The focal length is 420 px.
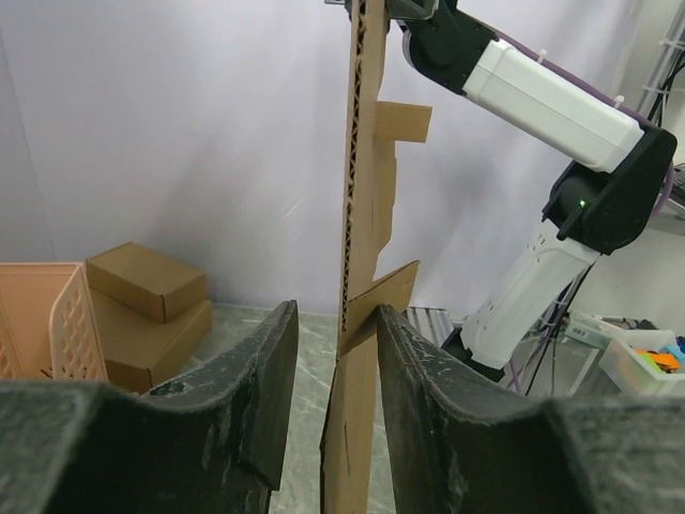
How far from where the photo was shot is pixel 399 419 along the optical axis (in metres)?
0.10

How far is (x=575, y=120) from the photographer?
1.289ft

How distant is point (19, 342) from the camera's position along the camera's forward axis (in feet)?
1.42

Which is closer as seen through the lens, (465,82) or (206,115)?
(465,82)

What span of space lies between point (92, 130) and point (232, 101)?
251 mm

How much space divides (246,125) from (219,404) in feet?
2.31

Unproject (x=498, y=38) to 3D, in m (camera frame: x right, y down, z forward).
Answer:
(0.139, -0.196, 0.367)

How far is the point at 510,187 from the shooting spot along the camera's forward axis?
77.2 centimetres

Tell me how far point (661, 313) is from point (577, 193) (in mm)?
684

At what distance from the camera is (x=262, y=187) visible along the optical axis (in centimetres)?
75.8

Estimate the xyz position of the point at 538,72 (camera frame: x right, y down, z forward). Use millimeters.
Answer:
(178, -169, 374)

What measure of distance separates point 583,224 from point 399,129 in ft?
0.82

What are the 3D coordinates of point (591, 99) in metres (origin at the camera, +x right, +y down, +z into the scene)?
(0.233, -0.150, 0.387)

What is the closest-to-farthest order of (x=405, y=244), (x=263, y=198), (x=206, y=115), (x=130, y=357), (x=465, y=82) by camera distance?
(x=465, y=82) < (x=130, y=357) < (x=206, y=115) < (x=263, y=198) < (x=405, y=244)

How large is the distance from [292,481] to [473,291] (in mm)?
533

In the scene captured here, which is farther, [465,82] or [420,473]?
[465,82]

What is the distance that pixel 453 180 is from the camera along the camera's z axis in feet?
2.50

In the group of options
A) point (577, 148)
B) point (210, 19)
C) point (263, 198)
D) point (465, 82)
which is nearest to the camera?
point (465, 82)

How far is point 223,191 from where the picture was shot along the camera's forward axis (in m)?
0.76

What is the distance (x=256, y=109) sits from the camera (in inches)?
27.37

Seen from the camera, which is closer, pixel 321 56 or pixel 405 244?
pixel 321 56

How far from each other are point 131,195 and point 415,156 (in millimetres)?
521

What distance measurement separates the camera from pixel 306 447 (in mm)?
573
